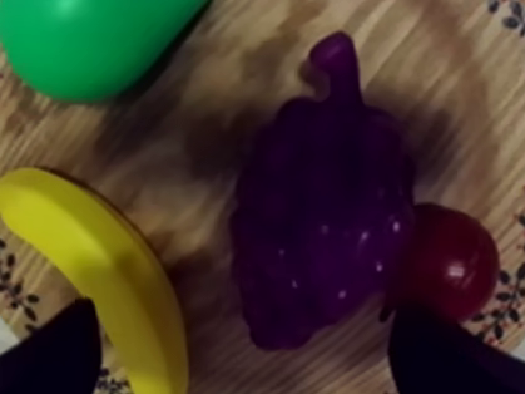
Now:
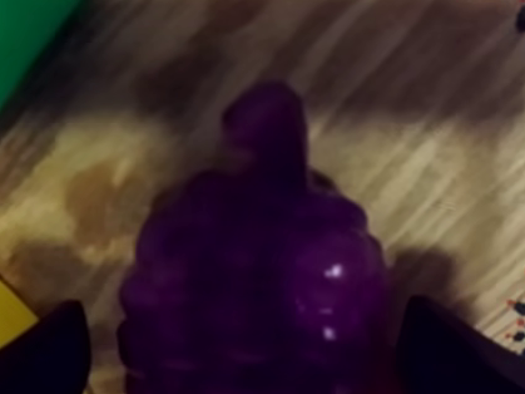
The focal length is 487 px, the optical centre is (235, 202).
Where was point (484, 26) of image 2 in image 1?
[467, 11]
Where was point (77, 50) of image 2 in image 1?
[200, 35]
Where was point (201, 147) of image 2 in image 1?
[286, 100]
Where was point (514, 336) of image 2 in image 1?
[524, 247]
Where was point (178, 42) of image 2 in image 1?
[271, 29]
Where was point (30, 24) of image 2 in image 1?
[183, 5]
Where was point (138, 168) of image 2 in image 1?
[241, 117]
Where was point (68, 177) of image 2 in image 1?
[188, 126]
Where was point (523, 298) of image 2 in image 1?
out of view
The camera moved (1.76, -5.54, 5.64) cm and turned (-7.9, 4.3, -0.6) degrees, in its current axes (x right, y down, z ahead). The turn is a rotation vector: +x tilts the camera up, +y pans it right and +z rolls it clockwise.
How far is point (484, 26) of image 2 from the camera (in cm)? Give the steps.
Match in image 1: (467, 11)
Lens distortion: too large to triangulate
Depth by eye ≈ 11.4 cm
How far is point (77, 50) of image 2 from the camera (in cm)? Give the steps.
Match in image 1: (200, 35)
Lens distortion: too large to triangulate
Depth by eye ≈ 13.2 cm
